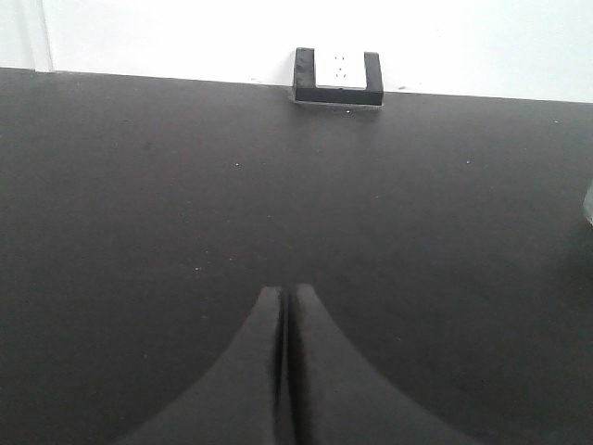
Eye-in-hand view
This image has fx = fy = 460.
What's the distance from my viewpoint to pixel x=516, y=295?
362 mm
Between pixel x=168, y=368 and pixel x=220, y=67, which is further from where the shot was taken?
Pixel x=220, y=67
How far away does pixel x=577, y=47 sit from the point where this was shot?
825 mm
